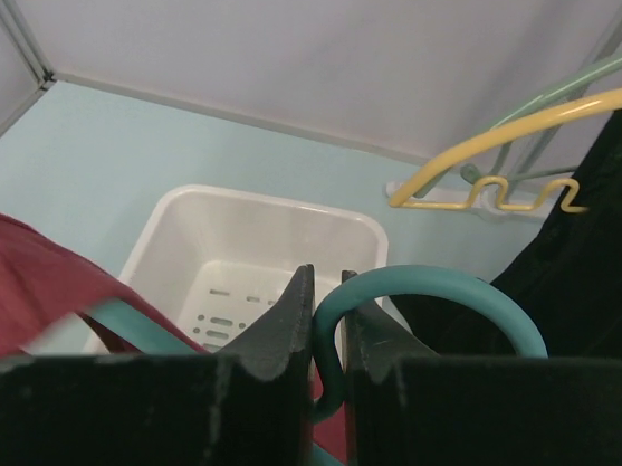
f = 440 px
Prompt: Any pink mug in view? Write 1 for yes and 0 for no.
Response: 0

Prompt: I want to know how far point (570, 250) is from the camera. I need it in cm.
Response: 32.2

Prompt: Locate a white basket with one point. Not visible? Then just say "absent".
Response: (250, 259)

